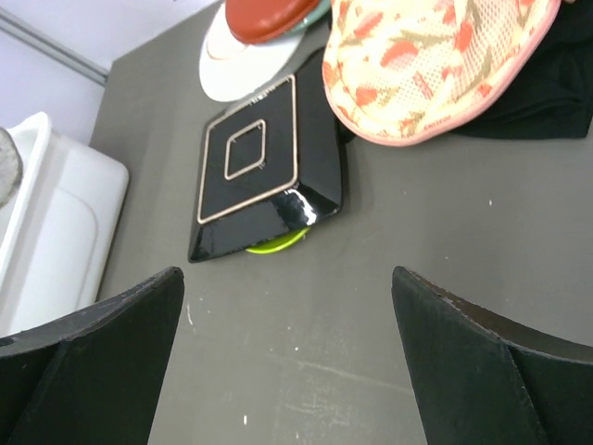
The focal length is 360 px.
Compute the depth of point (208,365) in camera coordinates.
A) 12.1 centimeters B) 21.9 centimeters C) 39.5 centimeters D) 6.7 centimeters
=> C)
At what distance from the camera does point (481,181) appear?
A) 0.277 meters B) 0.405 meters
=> A)
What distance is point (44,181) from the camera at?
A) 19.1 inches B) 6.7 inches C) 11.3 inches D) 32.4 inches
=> A)
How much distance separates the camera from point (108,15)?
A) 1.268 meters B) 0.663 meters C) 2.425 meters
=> B)
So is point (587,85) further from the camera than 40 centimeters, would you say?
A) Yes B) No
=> B)
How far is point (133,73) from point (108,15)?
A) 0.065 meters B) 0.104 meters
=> B)
